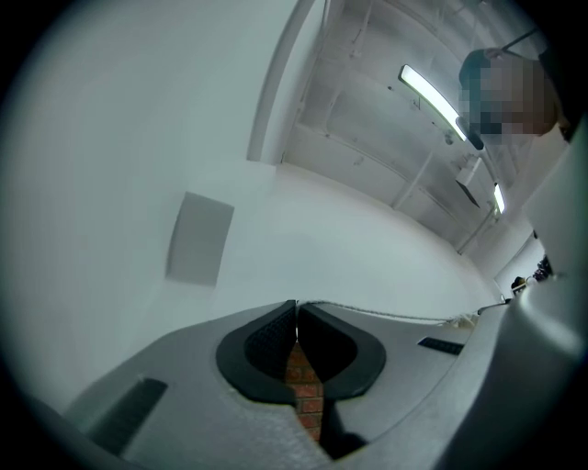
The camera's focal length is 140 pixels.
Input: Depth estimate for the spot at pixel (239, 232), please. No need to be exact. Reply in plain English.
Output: 54 centimetres, roughly.
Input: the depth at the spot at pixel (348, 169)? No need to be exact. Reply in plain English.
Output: 159 centimetres, roughly.
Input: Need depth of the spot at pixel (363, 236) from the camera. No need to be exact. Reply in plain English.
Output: The camera is 89 centimetres from the spot at pixel (363, 236).
